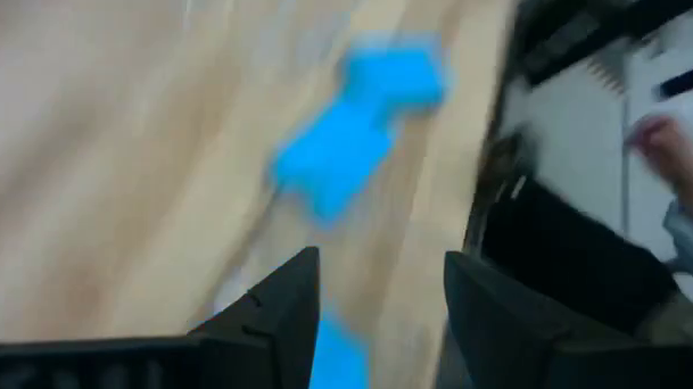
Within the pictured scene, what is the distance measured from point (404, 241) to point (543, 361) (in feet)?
0.902

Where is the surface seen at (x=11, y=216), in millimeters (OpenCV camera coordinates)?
(-187, 12, 207)

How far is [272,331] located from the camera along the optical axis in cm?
6.1

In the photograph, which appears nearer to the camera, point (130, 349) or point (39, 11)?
point (130, 349)

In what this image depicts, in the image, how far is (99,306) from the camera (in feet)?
0.706

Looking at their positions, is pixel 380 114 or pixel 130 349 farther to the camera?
pixel 380 114

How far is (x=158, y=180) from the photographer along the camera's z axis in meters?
0.248

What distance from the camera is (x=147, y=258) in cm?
23.3

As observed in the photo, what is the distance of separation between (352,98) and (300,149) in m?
0.076

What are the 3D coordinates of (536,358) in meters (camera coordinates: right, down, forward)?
(0.032, 0.028, 0.061)

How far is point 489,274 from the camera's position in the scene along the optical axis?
0.088 meters

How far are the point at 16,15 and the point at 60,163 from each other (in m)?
0.098

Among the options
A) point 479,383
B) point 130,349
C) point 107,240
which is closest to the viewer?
point 130,349

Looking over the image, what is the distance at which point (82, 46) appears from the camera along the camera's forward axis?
24.6cm

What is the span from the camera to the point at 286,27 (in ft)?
1.074

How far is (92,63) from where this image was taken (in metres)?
0.247

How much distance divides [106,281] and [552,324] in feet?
0.788

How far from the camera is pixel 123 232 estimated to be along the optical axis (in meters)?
0.231

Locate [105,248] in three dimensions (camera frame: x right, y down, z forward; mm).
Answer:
(-146, 33, 224)

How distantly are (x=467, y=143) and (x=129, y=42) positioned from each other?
0.325 metres

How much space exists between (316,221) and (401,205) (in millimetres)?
88

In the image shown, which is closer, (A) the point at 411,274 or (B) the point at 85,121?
(B) the point at 85,121

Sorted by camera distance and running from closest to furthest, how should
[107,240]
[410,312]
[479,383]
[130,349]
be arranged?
[130,349], [479,383], [107,240], [410,312]
